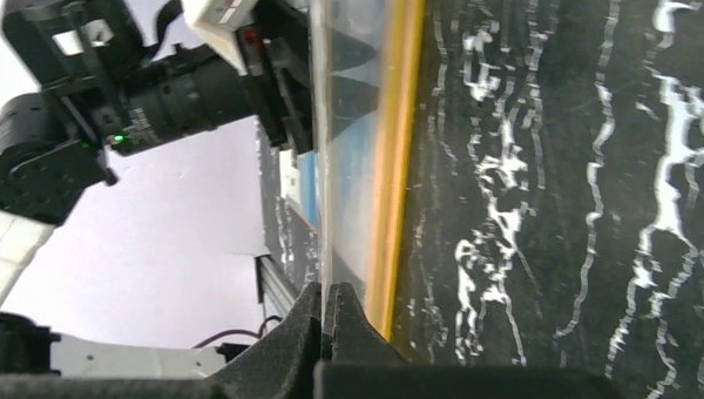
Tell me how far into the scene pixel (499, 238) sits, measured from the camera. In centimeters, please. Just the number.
31
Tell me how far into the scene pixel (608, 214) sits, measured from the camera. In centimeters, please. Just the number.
24
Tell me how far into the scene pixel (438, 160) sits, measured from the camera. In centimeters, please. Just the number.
36
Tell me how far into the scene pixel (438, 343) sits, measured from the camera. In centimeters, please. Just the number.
39
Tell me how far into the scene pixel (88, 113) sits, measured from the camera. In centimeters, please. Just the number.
34
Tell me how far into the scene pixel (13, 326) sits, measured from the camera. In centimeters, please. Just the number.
48
